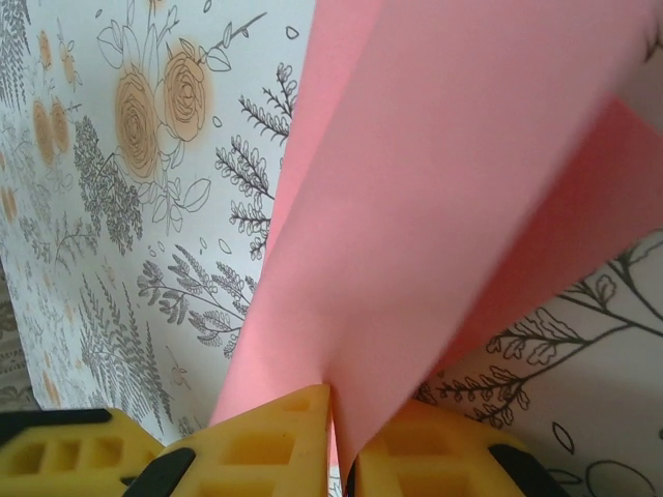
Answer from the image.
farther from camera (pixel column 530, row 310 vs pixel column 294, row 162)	pixel column 294, row 162
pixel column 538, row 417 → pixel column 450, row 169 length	4.4 centimeters
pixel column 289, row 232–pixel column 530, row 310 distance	5.3 centimeters
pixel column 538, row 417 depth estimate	6.7 centimeters
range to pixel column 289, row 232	9.4 centimeters
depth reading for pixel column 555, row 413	6.4 centimeters
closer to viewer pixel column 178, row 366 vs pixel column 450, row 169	pixel column 450, row 169
